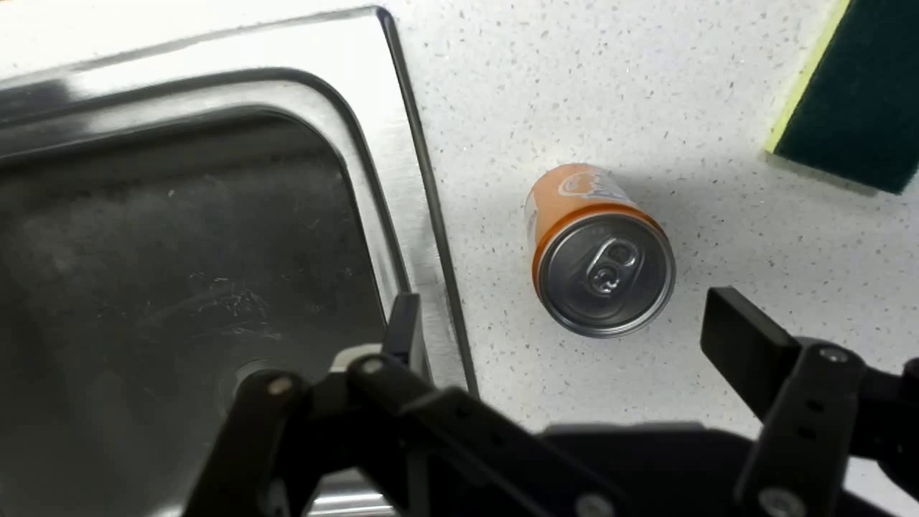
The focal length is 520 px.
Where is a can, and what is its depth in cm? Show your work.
Pixel: (604, 270)
Edge pixels: (540, 300), (639, 208)
Apparent span = √((639 - 540)² + (300 - 208)²) = 135 px
True span ≈ 5.3 cm
Depth = focal length × true span / apparent span = 520 × 5.3 / 135 = 20.4 cm
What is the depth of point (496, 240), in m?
0.32
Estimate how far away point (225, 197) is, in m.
0.45
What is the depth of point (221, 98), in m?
0.30
